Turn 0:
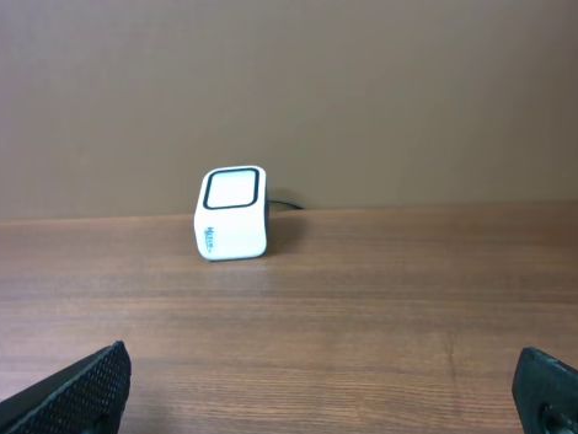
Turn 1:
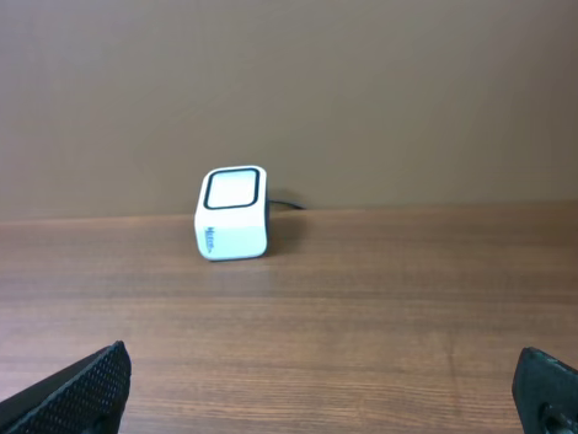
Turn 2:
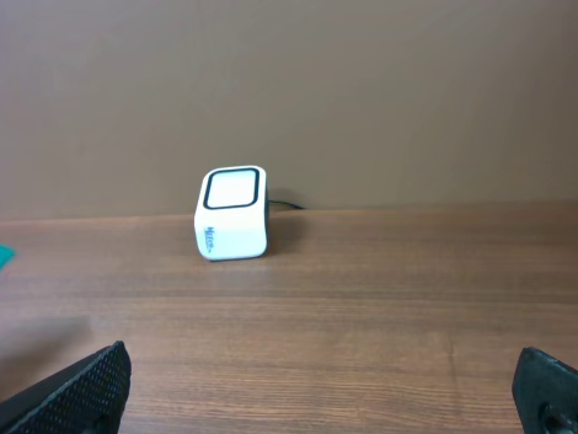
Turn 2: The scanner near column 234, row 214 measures 9.4 cm across.
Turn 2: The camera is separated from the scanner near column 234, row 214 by 50.3 cm.
